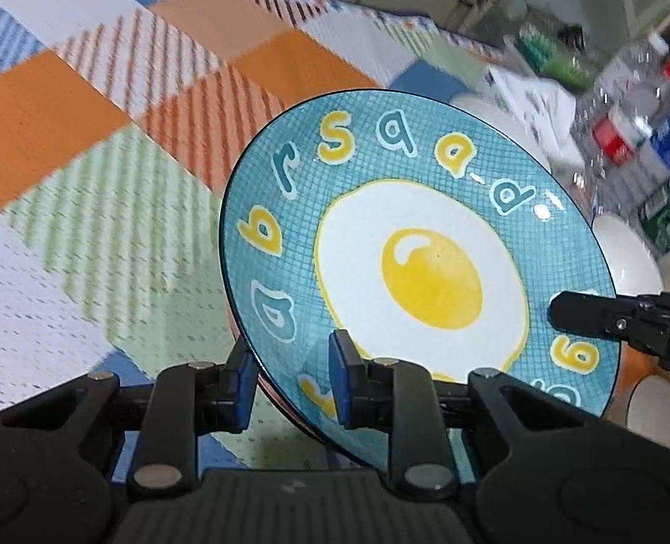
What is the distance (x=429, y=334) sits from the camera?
0.19 metres

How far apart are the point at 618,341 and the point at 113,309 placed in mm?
262

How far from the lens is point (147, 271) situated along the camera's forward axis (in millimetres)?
265

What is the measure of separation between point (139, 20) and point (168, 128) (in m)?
0.16

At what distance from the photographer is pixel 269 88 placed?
39.4 centimetres

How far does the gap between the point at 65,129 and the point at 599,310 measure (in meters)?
0.35

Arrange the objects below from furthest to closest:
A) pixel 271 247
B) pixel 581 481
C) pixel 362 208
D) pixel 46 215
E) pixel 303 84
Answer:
pixel 303 84, pixel 46 215, pixel 362 208, pixel 271 247, pixel 581 481

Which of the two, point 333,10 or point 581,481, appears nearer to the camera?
point 581,481

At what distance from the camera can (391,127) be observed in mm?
217

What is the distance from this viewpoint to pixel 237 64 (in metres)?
0.40

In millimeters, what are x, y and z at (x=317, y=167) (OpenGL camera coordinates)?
(-7, 45, -195)

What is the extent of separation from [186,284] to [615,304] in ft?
0.77

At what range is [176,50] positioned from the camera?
374 millimetres

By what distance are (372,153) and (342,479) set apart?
0.17m

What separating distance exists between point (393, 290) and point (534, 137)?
34.2cm

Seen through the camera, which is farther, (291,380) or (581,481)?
(291,380)

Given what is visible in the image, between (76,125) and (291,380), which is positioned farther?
(76,125)

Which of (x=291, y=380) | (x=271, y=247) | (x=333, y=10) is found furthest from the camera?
(x=333, y=10)

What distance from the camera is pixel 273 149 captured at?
0.18m

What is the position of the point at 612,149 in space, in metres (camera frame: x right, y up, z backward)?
(0.346, 0.142, -0.480)

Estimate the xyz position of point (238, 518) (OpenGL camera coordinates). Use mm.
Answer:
(-12, -33, -54)

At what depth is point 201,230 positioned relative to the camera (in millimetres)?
295

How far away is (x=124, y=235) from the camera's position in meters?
0.27
